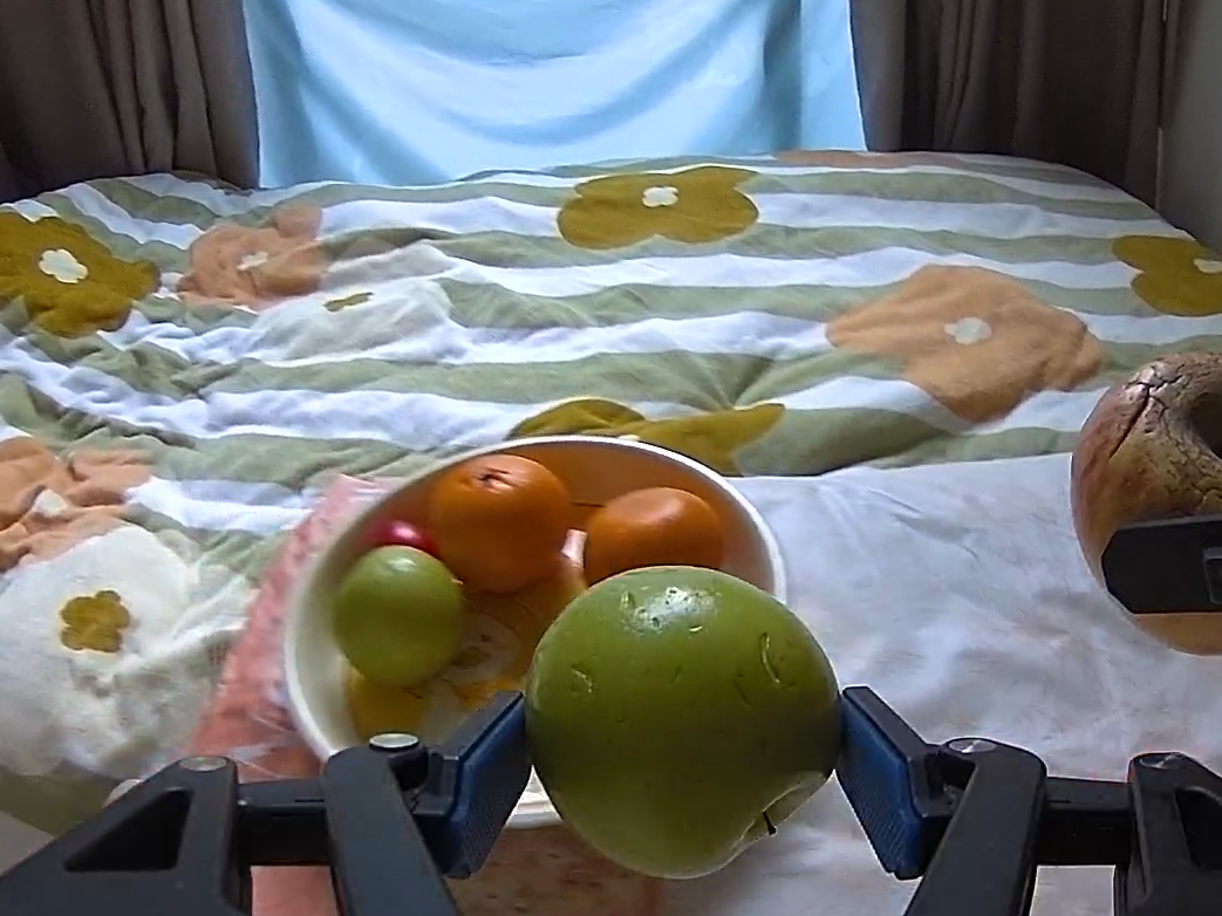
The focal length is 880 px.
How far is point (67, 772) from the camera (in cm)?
52.4
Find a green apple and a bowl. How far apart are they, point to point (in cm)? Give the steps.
Green apple: at (682, 719), depth ≈ 12.2 cm
Bowl: at (762, 533), depth ≈ 34.8 cm
Gap in the image plane ≈ 3.8 cm
Depth gap = 34.8 - 12.2 = 22.6 cm
Straight-line distance = sqrt(gap in the image plane^2 + depth gap^2) = sqrt(3.8^2 + 22.6^2) = 22.9 cm
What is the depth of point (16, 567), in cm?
66.6
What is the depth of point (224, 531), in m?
0.724
